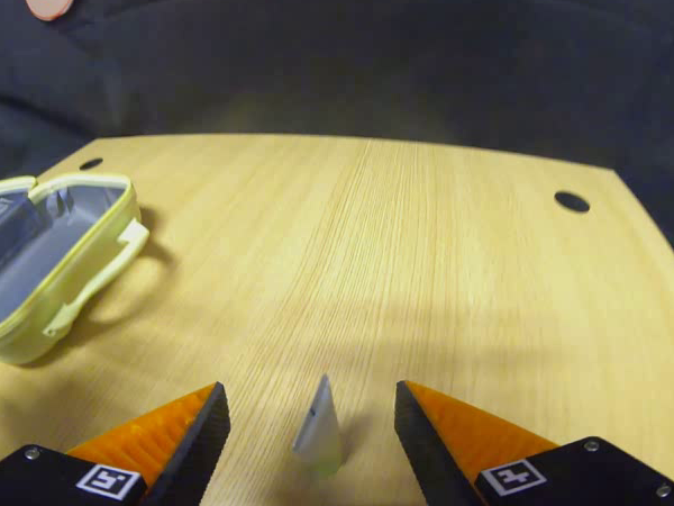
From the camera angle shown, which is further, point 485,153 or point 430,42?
point 485,153

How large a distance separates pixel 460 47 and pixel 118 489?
578 millimetres

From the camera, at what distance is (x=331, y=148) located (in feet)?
1.87

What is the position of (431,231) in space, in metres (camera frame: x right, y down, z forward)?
(0.107, -0.027, 0.400)

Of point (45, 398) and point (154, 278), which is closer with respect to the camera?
point (45, 398)

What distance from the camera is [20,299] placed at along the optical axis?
0.30 meters

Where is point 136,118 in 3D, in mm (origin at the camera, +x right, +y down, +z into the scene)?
(-419, -321, 634)

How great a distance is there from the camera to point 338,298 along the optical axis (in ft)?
1.08

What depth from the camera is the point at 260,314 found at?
0.32 metres

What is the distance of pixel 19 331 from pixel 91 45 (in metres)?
0.64

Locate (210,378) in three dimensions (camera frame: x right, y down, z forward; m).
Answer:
(-0.099, 0.115, 0.263)

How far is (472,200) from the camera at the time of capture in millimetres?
443

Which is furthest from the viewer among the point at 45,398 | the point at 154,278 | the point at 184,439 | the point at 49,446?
the point at 154,278

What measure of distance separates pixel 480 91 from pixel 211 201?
17.03 inches

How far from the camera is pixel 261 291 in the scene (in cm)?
33.9

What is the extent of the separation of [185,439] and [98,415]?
0.20 metres

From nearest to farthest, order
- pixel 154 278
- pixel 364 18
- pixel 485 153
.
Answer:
1. pixel 154 278
2. pixel 364 18
3. pixel 485 153

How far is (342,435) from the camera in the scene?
224mm

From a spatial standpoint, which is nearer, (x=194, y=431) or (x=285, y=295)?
(x=194, y=431)

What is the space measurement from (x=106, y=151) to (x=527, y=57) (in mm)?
825

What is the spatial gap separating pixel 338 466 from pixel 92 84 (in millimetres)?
845

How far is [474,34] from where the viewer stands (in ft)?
1.28

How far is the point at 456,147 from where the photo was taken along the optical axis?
56.2 centimetres
